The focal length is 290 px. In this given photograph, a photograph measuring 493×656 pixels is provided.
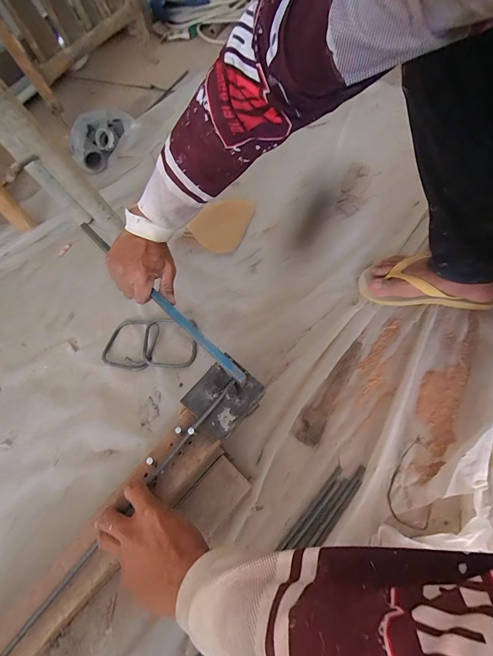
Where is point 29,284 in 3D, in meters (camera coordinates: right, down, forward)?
(-0.478, -0.096, 0.647)

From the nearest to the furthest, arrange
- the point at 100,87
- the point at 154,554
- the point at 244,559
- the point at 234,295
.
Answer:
the point at 244,559, the point at 154,554, the point at 234,295, the point at 100,87

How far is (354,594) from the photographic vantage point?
0.635 ft

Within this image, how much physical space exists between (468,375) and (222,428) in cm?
42.3

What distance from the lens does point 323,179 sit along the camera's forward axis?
75.2 centimetres

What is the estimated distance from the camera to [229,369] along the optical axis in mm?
387

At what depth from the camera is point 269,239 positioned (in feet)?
2.210

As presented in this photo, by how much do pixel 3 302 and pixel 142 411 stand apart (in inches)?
16.06

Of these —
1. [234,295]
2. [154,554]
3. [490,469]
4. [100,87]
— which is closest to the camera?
[154,554]

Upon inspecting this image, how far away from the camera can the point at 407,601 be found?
171mm

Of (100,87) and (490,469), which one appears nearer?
(490,469)

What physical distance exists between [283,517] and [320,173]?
76.0 cm

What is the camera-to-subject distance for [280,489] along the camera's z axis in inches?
17.14

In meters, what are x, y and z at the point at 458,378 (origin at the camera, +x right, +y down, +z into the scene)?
(0.359, 0.085, 0.497)

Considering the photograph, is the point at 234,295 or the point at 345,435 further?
the point at 234,295

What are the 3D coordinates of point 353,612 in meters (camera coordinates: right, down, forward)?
(0.066, 0.175, 0.181)

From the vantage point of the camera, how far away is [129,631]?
363 millimetres

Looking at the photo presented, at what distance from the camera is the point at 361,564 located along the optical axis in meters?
0.214

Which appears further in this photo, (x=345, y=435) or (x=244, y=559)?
(x=345, y=435)

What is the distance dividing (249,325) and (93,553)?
39.4 cm

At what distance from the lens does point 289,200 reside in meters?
0.732

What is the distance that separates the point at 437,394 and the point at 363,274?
25.4 cm

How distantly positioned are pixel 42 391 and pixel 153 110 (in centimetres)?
88.6
